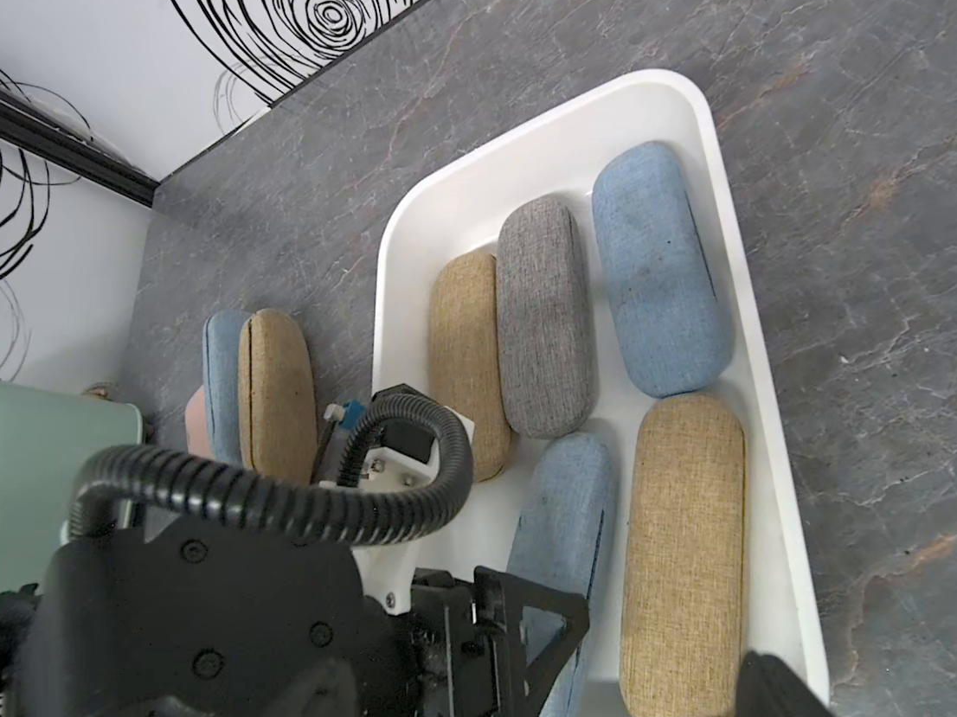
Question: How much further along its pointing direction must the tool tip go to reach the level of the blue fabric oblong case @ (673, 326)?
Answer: 242 mm

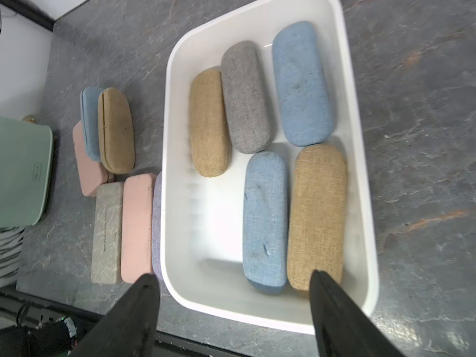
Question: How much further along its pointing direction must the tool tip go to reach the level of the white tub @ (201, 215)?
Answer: 223 mm

